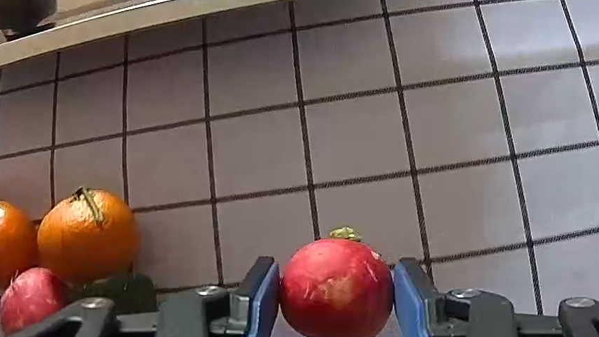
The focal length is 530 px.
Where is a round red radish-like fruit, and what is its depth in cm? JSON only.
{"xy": [336, 292], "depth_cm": 12.3}
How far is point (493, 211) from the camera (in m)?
0.20
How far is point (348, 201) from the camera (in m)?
0.21
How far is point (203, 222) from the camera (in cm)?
21.1
